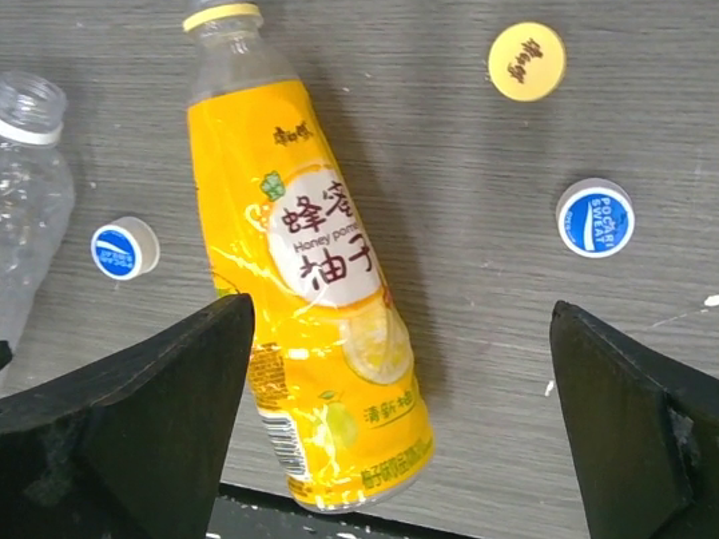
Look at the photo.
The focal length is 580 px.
Suppose the white cap near (124, 241) leans over sideways onto the yellow bottle near (333, 381). Which side of the white cap near (124, 241) should be propped, right or left, camera's view?
1) left
2) right
Answer: 2
With a left-right mirroring error, which side of the gripper would the white cap near (124, 241) show up on in the camera image, left or right?
1) right
2) left
Answer: 1
